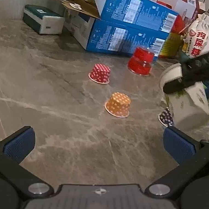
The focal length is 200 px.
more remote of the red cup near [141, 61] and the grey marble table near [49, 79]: the red cup
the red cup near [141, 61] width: 2.5 in
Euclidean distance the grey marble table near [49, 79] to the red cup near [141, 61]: 11.0 in
